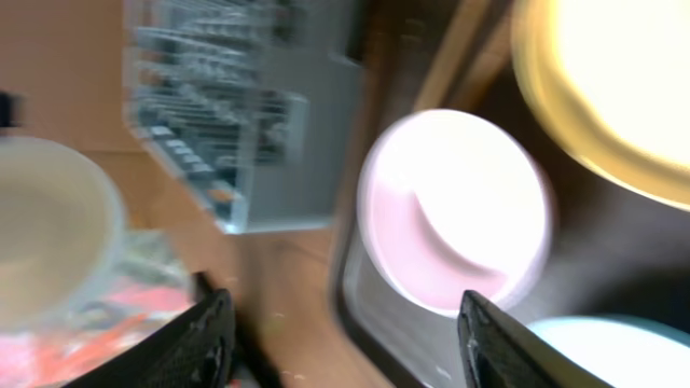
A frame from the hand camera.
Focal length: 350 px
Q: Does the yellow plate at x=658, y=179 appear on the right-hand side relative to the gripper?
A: Yes.
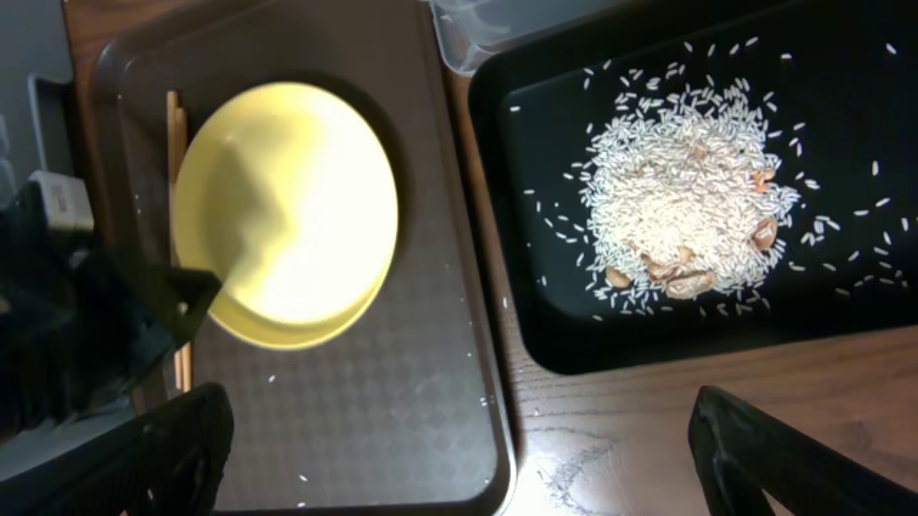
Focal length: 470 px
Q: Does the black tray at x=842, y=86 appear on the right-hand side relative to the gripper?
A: Yes.
